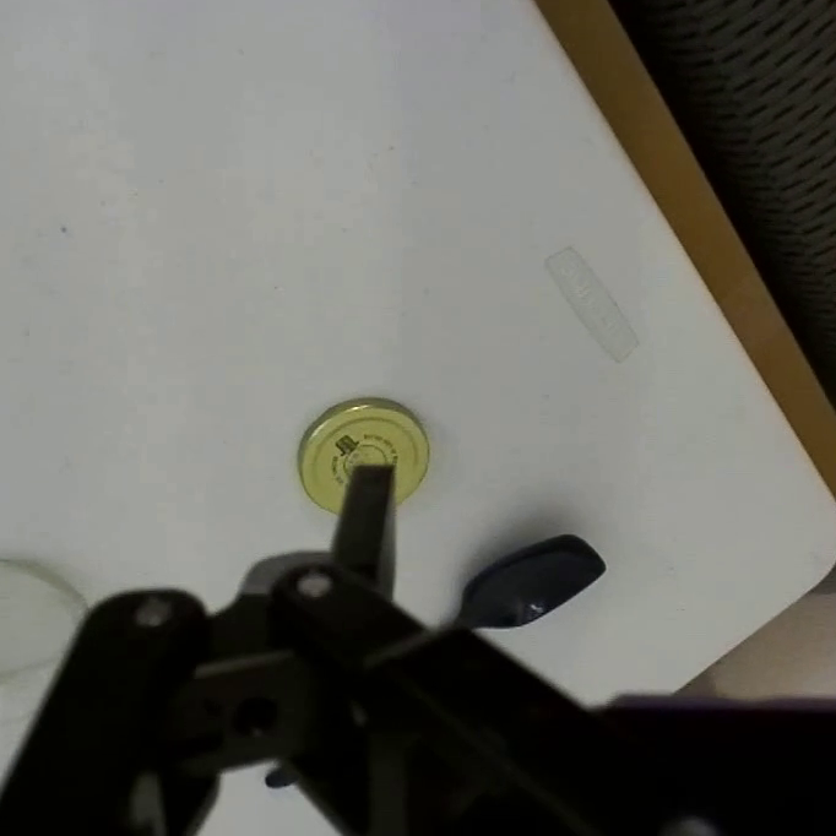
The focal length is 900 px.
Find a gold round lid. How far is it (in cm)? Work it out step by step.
Pixel: (368, 433)
Opposite edges: (299, 464), (428, 442)
Apparent size = sqrt((428 - 299)^2 + (464 - 442)^2) = 131 px
Real size ≈ 6.6 cm
Distance = focal length * real size / apparent size = 900 * 6.6 / 131 = 45.3 cm
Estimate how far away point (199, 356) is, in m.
0.41
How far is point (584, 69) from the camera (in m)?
0.44
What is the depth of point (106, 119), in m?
0.35
